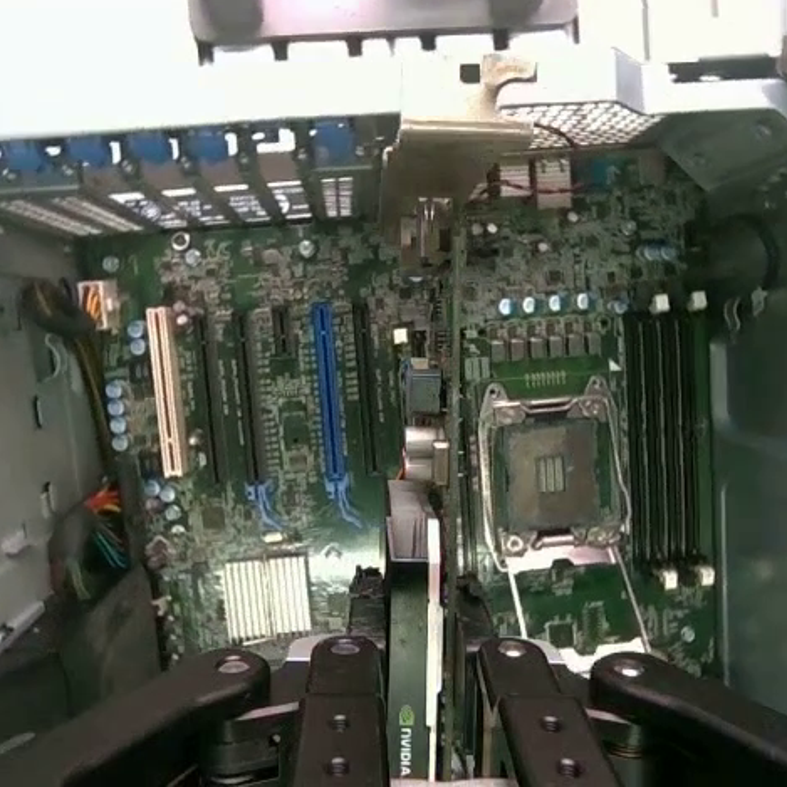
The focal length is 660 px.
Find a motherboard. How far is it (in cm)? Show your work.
Location: (287, 371)
Edges: (110, 439), (708, 410)
Size in pixels = √((708 − 110)² + (439 − 410)²) = 599 px
Real size ≈ 32.0 cm
Depth = focal length × real size ÷ size in pixels = 660 × 32.0 ÷ 599 = 35.3 cm
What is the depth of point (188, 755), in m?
0.090
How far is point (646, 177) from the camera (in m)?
0.323
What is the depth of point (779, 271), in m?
0.294
